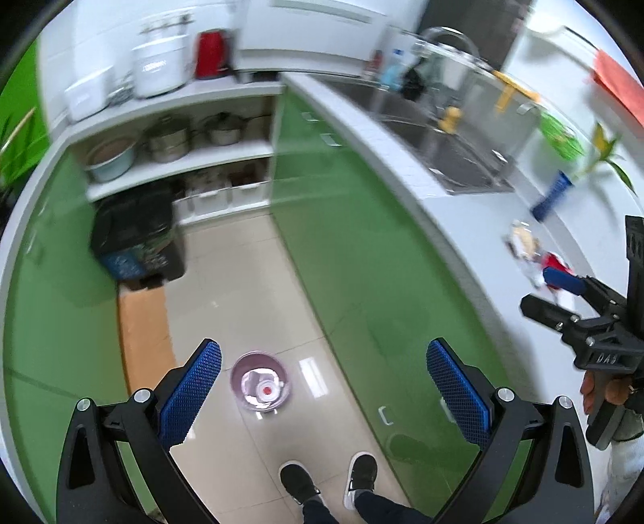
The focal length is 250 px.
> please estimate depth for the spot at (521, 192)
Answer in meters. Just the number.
0.586
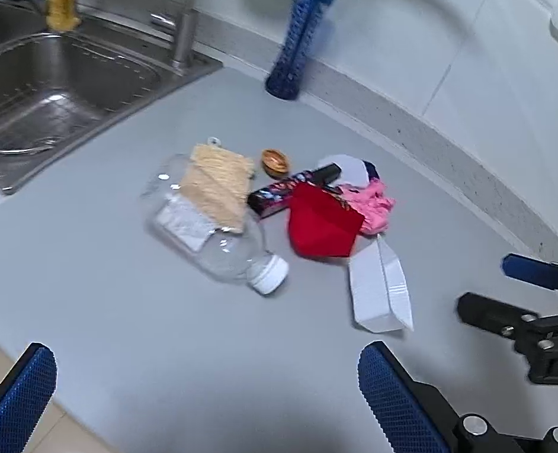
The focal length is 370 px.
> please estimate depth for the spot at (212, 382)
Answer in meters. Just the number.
0.239
